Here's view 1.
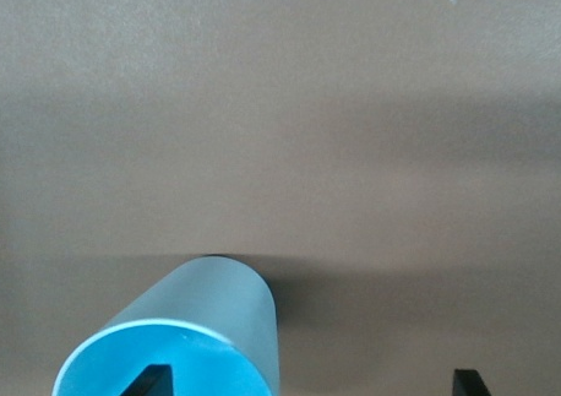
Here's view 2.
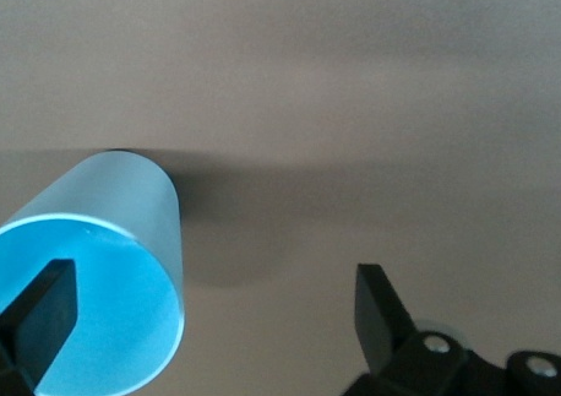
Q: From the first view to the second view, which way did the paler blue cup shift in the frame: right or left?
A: Left.
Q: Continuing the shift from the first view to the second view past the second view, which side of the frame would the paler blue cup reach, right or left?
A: Left.
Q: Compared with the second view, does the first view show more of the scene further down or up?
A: Up.
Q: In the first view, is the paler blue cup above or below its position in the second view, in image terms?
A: Below.
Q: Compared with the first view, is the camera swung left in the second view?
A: No.
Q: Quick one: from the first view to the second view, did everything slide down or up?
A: Up.
